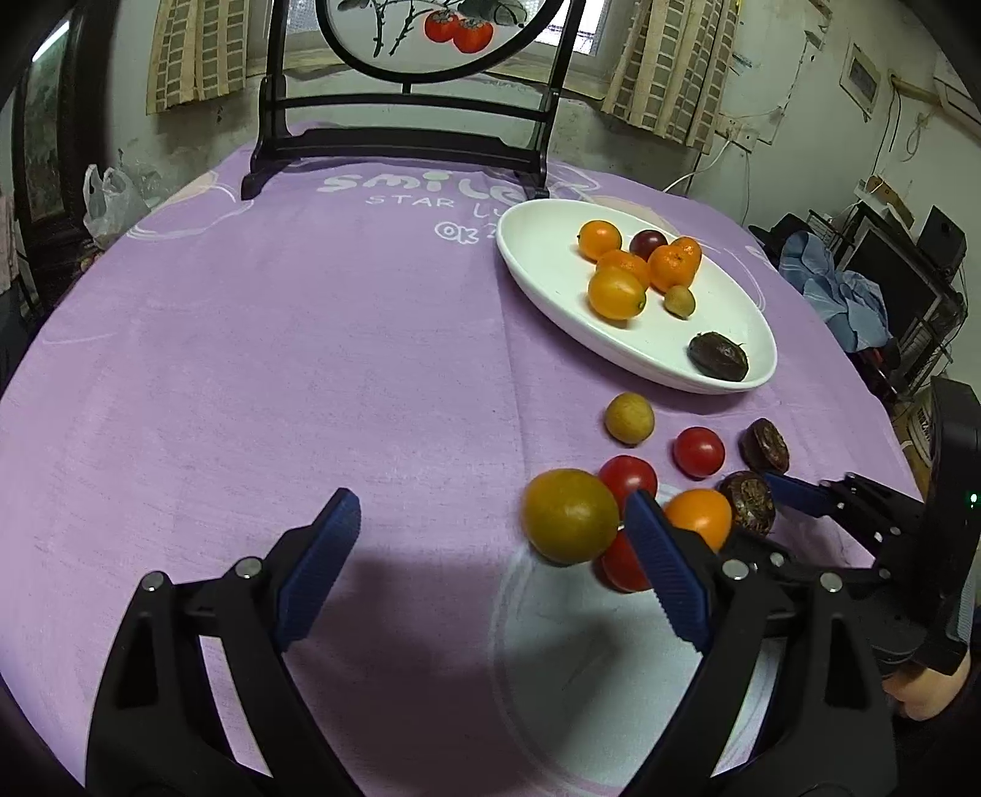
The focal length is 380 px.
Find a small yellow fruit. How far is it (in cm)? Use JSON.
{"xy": [628, 419], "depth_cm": 18.2}
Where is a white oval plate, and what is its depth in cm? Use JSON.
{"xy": [536, 233], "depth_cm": 30.9}
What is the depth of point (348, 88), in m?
0.721
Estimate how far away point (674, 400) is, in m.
0.225
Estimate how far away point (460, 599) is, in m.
0.130
